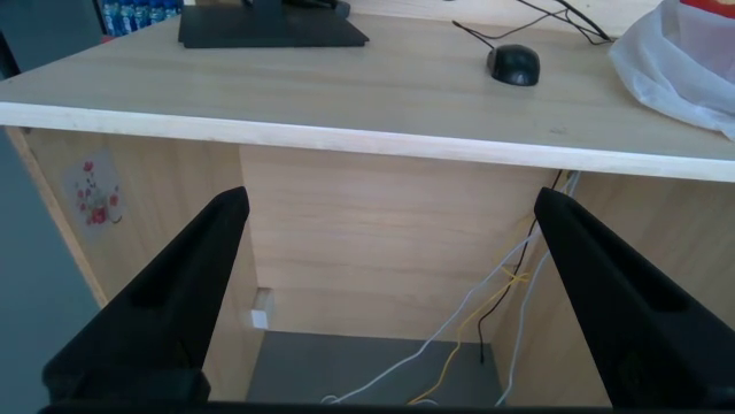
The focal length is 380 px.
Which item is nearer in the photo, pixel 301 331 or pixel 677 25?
pixel 677 25

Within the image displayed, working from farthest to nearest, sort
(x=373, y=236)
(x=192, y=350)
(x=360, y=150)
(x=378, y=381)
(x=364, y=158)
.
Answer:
(x=378, y=381) > (x=373, y=236) > (x=364, y=158) > (x=360, y=150) > (x=192, y=350)

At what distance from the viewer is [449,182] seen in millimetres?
832

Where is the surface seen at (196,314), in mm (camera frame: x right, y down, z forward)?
(-42, 25, 88)

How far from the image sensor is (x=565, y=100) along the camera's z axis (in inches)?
14.63

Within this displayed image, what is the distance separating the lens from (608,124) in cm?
32.7

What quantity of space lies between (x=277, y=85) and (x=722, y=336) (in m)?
0.340

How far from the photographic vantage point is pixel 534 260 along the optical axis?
922mm

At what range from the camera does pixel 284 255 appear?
96.4cm

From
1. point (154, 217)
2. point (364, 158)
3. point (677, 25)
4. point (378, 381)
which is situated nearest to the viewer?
point (677, 25)

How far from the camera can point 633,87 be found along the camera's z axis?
0.374m

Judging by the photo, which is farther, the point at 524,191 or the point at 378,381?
the point at 378,381

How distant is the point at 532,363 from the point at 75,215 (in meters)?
0.980

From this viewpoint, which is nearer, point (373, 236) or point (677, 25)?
point (677, 25)

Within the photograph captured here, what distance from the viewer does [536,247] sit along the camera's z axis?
919mm

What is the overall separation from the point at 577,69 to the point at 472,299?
72.9cm

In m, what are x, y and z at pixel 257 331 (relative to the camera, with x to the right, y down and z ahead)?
(-0.324, 0.346, 1.062)

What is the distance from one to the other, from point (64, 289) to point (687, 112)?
1.567m

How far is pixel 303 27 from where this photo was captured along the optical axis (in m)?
0.484

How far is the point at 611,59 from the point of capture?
414mm

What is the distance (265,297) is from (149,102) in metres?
0.811

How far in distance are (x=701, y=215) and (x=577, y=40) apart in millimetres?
327

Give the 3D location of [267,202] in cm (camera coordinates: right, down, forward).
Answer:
(-24.0, -2.2, 86.1)
